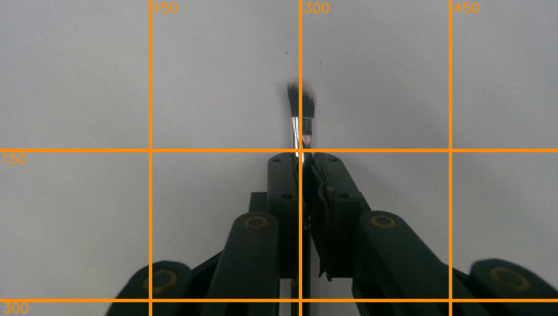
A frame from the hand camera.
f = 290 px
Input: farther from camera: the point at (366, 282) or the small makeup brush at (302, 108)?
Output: The small makeup brush at (302, 108)
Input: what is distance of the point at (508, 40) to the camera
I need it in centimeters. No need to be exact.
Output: 11 centimeters
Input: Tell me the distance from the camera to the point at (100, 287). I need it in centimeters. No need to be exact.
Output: 11 centimeters
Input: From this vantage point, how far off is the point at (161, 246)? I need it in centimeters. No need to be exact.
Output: 11 centimeters
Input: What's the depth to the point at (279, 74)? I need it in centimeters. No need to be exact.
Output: 11 centimeters
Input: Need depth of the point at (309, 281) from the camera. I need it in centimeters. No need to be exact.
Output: 9 centimeters
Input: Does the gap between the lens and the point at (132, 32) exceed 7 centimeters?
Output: Yes
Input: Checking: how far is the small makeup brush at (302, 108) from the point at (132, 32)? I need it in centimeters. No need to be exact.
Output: 7 centimeters
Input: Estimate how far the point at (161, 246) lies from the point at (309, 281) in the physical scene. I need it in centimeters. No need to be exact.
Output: 6 centimeters
